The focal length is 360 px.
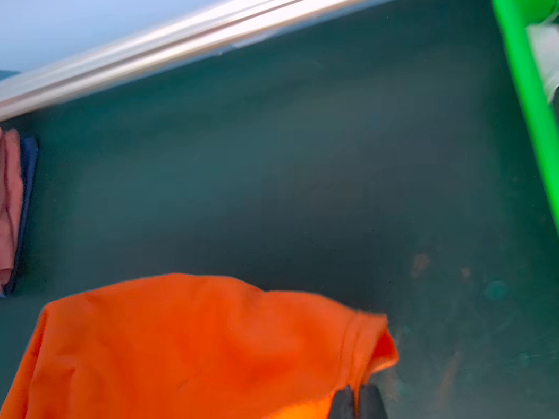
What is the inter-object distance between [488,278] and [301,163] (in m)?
0.220

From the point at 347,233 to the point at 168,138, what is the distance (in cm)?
27.3

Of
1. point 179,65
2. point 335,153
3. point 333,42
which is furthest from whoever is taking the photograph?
point 179,65

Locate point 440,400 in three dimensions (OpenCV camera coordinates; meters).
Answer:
(0.137, 0.152, 0.283)

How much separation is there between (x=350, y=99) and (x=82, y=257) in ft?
1.259

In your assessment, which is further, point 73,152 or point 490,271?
point 73,152

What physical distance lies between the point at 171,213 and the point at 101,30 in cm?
22.9

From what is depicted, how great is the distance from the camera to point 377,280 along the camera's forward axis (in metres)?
0.331

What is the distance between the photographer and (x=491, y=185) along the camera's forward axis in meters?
0.303

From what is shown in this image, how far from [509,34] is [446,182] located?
0.130m

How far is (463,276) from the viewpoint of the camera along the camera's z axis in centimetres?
29.6

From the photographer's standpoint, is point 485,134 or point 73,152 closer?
point 485,134

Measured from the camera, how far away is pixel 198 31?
16.71 inches

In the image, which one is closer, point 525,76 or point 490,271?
point 525,76

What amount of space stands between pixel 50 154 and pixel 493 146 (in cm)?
59.7

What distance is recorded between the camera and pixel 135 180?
50.5 cm

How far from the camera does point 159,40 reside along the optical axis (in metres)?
0.444

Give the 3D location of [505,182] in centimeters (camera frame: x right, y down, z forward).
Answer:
(20.9, -2.3, 29.7)

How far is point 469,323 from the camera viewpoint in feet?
0.937

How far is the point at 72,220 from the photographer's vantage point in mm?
537

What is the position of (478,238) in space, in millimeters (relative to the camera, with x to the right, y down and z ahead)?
(182, 24, 297)

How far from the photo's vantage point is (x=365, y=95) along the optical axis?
385 mm

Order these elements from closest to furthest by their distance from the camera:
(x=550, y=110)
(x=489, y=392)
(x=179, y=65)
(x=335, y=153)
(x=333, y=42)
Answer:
(x=550, y=110) → (x=489, y=392) → (x=335, y=153) → (x=333, y=42) → (x=179, y=65)
